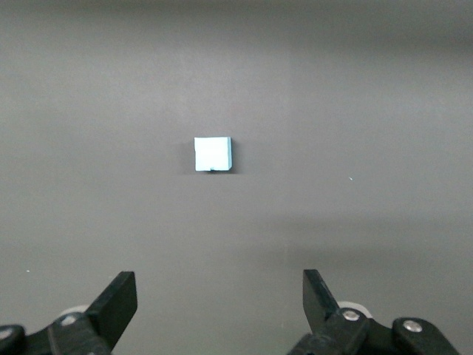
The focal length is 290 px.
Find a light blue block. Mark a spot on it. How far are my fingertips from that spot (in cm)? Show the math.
Where the fingertips would meet: pixel (220, 289), depth ≈ 16.4 cm
Light blue block: pixel (212, 149), depth ≈ 53.4 cm
Forward = object depth − fingertip depth = 53.4 − 16.4 = 37.0 cm
Right of the fingertips ≈ -3.9 cm
Down from the fingertips ≈ -12.0 cm
Distance = √(forward² + right² + down²) = √(37.0² + (-3.9)² + (-12.0)²) = 39.1 cm
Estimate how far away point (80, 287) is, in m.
0.63
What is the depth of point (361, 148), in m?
0.56
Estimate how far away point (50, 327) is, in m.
0.10
